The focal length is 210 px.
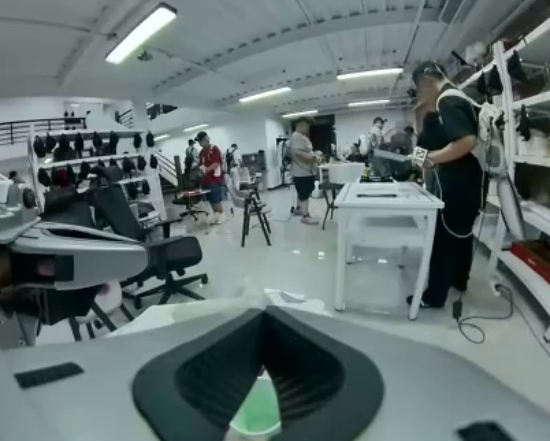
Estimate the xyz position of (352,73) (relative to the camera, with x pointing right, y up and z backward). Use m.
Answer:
(1.443, 2.661, -3.129)

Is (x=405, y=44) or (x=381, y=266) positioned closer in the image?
(x=381, y=266)

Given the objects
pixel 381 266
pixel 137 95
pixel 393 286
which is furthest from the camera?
pixel 137 95

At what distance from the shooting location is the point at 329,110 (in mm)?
4873

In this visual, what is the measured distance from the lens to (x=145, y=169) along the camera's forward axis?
320.9 cm

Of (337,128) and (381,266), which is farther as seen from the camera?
(337,128)

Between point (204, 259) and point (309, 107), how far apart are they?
4682mm

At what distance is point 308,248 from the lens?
239.8 centimetres

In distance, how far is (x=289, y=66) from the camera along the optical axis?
345.6 centimetres

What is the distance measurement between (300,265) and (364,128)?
4.413 m

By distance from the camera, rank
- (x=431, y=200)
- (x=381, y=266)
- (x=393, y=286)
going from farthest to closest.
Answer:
(x=381, y=266)
(x=393, y=286)
(x=431, y=200)

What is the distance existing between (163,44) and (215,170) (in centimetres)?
211.0

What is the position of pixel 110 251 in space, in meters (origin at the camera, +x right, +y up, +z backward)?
(-0.121, -0.024, -0.126)

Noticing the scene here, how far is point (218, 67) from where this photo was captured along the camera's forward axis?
286.3cm

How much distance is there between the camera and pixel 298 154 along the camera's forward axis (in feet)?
9.311

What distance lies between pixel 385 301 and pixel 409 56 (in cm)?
428.0

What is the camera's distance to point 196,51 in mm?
2469

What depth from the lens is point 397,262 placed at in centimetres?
185.7

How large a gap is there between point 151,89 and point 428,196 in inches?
194.19

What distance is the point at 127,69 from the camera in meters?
2.402

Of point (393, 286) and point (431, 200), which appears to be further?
point (393, 286)

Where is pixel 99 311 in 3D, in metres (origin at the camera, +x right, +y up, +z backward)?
(-0.915, -0.496, -0.836)

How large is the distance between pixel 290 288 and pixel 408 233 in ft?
3.344
